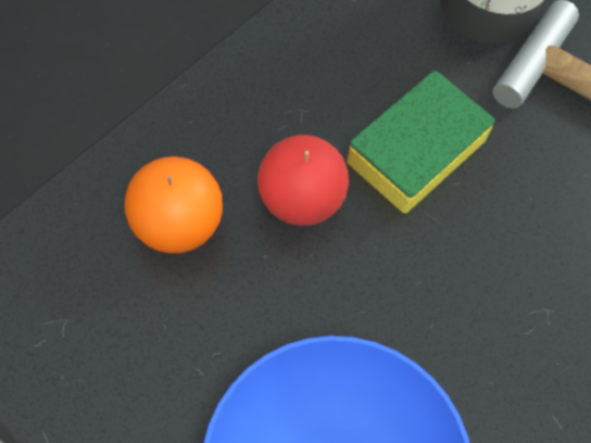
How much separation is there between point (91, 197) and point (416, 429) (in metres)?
0.303

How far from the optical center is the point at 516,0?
2.286 ft

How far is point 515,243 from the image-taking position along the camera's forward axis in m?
0.663

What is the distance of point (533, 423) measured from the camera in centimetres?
60.0

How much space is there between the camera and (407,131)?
2.179ft

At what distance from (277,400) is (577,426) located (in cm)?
21.8

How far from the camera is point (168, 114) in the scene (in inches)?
27.44

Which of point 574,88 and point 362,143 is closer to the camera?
point 362,143

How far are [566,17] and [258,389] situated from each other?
0.422 meters

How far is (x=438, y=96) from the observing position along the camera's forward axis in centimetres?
68.1

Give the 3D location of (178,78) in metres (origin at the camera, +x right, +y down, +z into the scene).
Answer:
(-0.098, -0.119, 0.713)

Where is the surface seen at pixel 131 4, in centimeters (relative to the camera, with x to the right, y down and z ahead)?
(-36.4, -48.3, 190.5)

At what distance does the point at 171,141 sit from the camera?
68.6 cm

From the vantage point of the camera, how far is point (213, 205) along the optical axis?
1.994ft

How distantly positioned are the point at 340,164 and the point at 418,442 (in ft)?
0.679

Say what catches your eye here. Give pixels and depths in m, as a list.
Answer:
- sponge [419, 140]: 0.661 m
